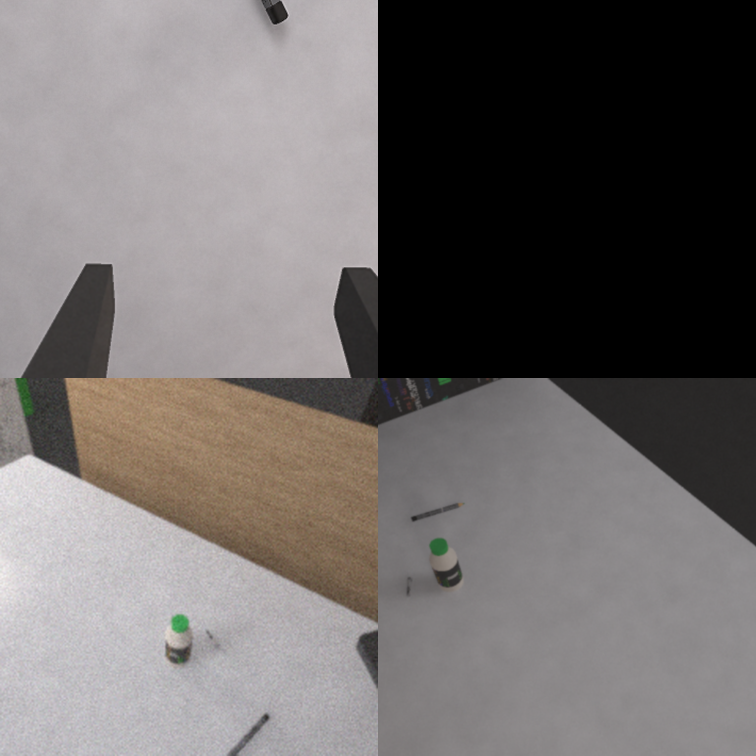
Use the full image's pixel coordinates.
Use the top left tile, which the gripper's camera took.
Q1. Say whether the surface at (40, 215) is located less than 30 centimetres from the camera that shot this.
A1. No.

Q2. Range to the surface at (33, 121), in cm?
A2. 33.4

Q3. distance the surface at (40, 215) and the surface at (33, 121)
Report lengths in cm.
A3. 6.3

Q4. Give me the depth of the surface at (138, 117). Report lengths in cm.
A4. 34.3

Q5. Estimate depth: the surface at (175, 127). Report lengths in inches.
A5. 13.7

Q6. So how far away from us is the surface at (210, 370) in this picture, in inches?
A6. 16.3

